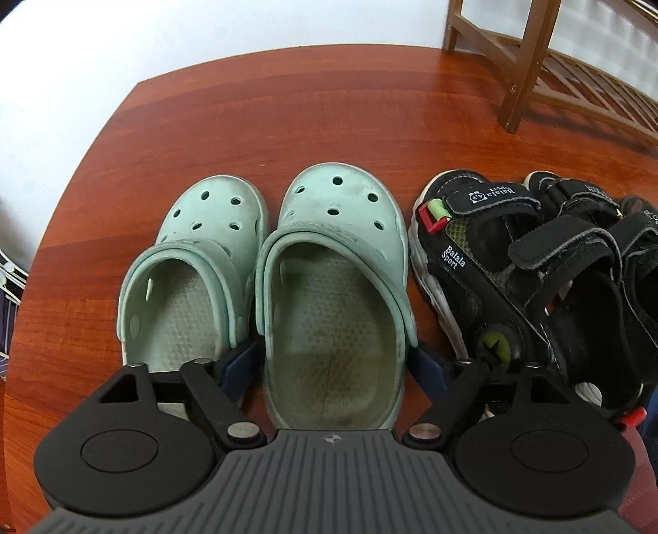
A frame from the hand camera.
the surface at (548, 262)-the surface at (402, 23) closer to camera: The surface at (548, 262).
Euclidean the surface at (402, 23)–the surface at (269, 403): 50.8 cm.
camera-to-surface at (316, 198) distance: 16.5 cm.
